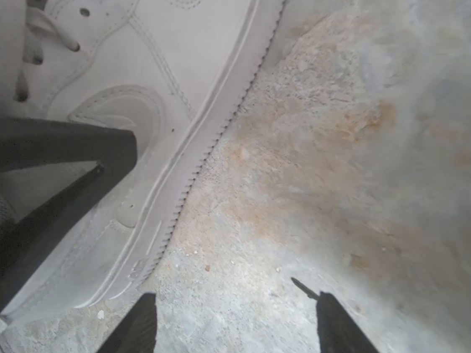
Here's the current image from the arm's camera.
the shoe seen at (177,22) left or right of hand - left
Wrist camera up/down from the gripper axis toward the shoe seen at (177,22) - up
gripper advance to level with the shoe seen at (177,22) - 0.090 m
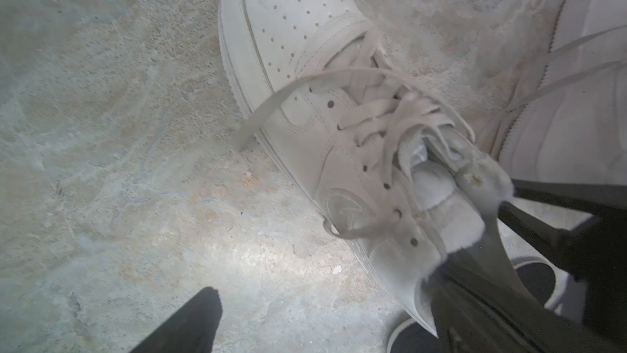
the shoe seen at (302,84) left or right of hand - left
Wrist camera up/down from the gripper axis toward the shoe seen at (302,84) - up
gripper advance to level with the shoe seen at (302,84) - 0.076 m
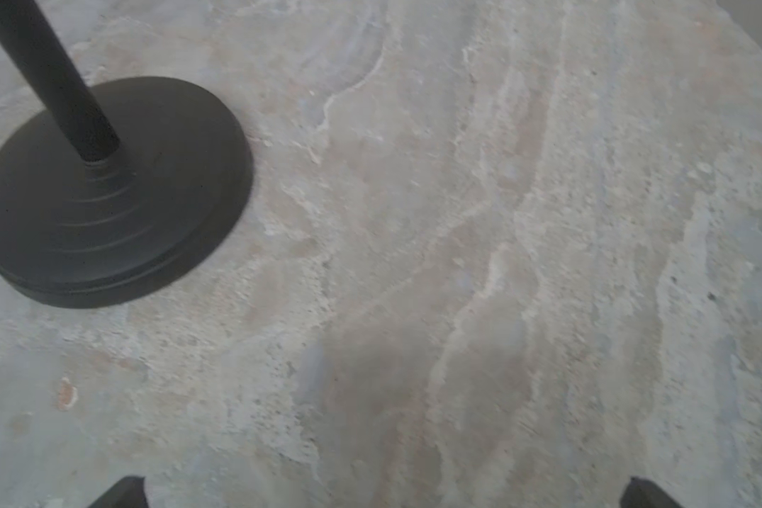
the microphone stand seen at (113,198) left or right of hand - left
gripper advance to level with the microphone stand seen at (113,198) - 0.123 m
